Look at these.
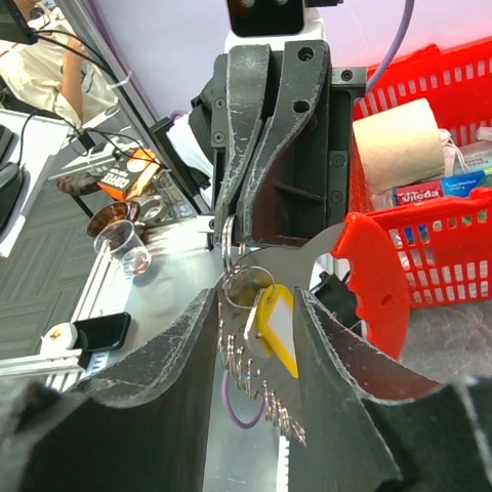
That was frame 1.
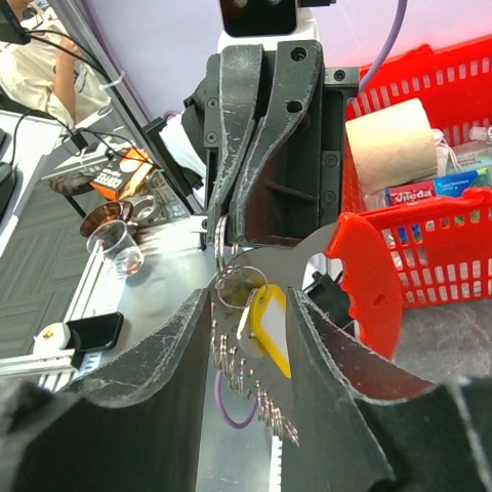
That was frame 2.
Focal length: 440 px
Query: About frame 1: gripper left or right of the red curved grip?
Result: left
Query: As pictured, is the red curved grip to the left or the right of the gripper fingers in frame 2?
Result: right
